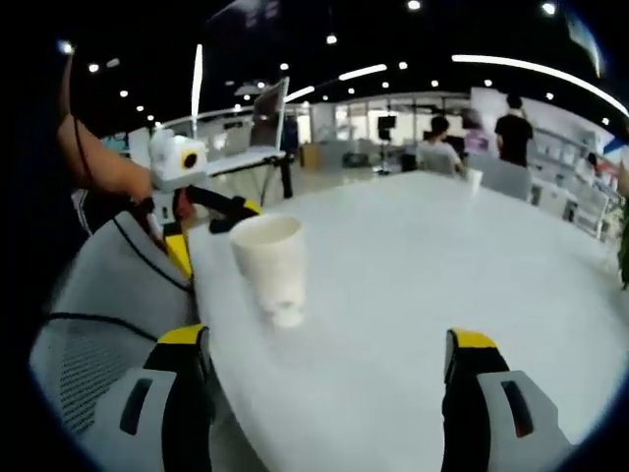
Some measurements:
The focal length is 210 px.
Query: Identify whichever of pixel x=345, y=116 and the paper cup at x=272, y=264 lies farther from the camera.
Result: Pixel x=345, y=116 is further away.
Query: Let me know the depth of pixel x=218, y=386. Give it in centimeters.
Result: Roughly 16.9 cm.
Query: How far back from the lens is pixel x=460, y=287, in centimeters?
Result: Estimated at 25.6 cm.
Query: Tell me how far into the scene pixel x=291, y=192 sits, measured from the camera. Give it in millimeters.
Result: Roughly 828 mm from the viewpoint.
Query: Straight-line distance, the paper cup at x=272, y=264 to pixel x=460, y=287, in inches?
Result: Best guess: 10.4 in.
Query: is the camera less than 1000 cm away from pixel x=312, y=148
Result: yes
